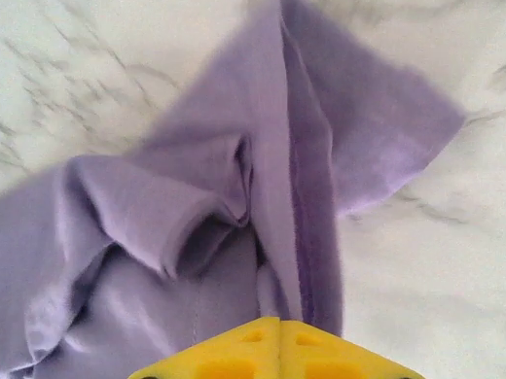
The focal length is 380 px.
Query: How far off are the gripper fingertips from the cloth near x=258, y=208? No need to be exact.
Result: 8 cm
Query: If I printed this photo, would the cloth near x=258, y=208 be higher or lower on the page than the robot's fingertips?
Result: higher
